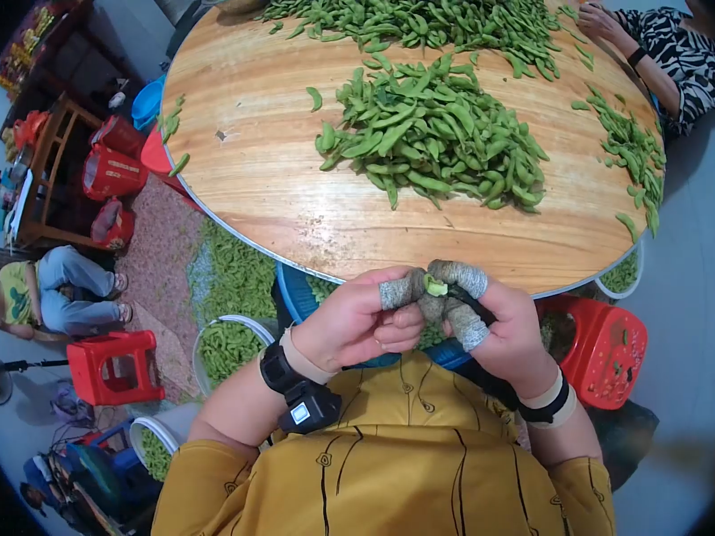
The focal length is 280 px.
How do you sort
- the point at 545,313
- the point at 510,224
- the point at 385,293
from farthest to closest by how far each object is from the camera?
the point at 545,313
the point at 510,224
the point at 385,293

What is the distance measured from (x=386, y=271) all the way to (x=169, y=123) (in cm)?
45.0

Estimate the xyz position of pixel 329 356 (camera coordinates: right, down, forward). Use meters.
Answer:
(-0.025, 0.079, 0.236)

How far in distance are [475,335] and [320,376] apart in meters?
0.15

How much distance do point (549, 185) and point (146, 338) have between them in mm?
1714

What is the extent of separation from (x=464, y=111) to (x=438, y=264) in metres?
0.17

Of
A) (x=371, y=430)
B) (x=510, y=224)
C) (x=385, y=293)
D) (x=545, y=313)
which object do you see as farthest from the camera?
(x=545, y=313)

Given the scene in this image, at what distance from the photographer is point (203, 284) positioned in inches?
44.71

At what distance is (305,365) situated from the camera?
24.0 cm

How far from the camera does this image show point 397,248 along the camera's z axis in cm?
29.1

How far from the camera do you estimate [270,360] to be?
0.805 feet

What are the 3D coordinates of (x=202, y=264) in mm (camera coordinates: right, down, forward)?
(-724, -12, 1139)

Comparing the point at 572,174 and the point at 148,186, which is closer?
the point at 572,174

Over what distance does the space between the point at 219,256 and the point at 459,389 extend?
1120mm

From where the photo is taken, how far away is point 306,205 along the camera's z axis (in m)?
0.31

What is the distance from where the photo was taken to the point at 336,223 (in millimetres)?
301

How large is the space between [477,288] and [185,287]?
53.26 inches

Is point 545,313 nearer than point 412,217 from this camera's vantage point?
No

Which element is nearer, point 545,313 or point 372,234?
point 372,234

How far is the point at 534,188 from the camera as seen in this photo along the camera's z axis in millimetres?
277

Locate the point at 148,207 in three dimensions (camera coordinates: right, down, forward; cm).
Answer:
(-121.8, -33.7, 123.0)

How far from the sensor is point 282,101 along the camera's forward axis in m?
0.33

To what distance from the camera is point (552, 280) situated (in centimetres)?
26.7
